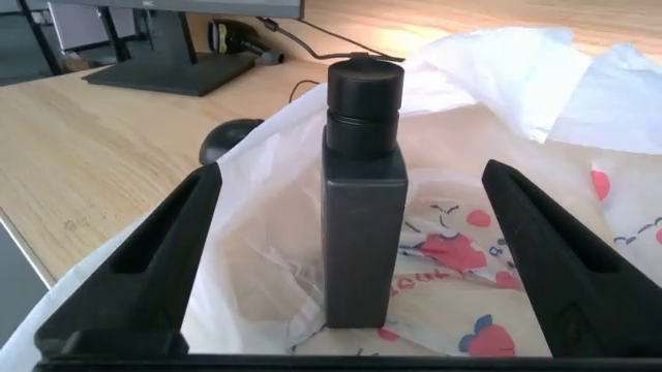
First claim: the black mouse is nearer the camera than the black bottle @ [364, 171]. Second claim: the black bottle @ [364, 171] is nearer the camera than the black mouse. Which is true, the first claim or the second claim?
the second claim

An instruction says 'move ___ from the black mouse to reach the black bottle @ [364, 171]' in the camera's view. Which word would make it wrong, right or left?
left

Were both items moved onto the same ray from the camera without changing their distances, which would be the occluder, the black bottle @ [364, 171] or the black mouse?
the black bottle

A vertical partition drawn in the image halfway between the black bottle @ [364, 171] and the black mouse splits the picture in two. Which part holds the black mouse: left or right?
left

